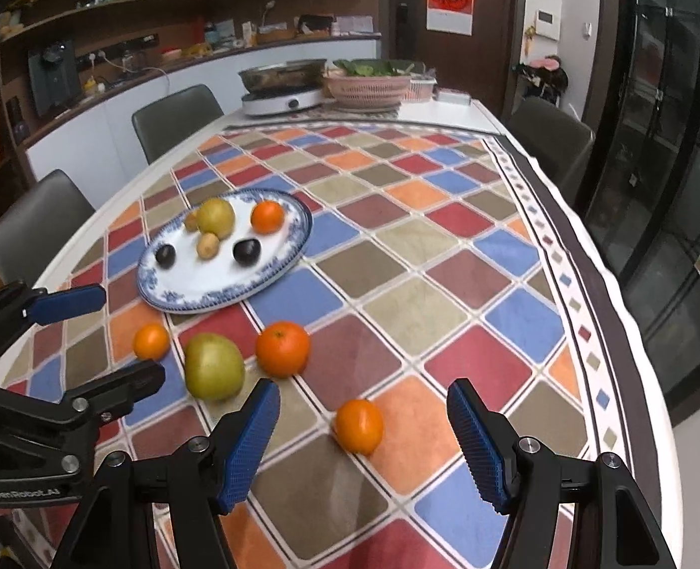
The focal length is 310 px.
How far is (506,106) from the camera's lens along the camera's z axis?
1796 millimetres

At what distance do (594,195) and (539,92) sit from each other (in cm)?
75.4

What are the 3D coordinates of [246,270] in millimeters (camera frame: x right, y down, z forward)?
(-106, -15, 305)

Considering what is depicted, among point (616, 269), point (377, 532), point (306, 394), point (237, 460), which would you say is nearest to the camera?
point (237, 460)

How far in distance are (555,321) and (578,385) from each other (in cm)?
7.0

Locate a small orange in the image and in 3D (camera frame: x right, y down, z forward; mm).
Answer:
(359, 426), at (5, 84, 171)

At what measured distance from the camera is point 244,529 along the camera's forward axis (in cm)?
14.2

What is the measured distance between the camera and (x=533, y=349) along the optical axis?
0.229 meters

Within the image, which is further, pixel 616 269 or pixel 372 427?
pixel 616 269

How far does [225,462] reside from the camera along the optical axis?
67 millimetres

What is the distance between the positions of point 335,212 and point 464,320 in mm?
210

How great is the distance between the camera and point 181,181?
0.503 metres

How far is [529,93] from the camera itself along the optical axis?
151.2cm

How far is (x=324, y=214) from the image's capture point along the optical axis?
37.5 centimetres

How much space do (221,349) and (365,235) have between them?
0.675ft

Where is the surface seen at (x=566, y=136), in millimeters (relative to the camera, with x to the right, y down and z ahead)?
(478, -341, 507)

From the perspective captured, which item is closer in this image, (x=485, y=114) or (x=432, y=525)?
(x=432, y=525)

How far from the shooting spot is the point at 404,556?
12.9 centimetres
